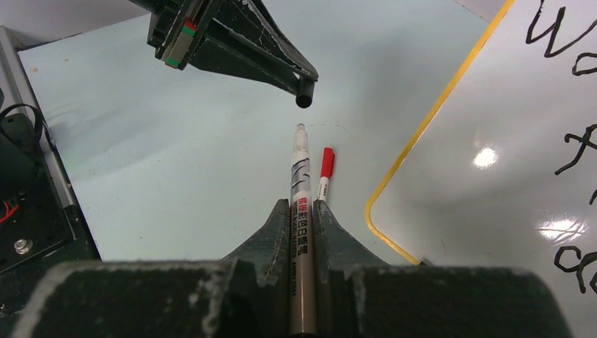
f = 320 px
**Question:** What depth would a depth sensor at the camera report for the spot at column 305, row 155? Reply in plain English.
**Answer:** Roughly 16.5 centimeters from the viewpoint.

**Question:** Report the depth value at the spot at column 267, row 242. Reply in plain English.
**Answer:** Somewhere near 9.2 centimeters.

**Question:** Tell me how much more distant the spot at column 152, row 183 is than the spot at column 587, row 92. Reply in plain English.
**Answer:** 12.8 centimeters, approximately.

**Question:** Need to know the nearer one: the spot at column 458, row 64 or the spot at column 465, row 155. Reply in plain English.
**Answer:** Pretty sure it's the spot at column 465, row 155.

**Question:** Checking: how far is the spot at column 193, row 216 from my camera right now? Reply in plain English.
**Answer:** Approximately 34.0 centimeters.

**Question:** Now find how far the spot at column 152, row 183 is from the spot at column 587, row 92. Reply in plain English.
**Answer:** It's about 41.0 centimeters.

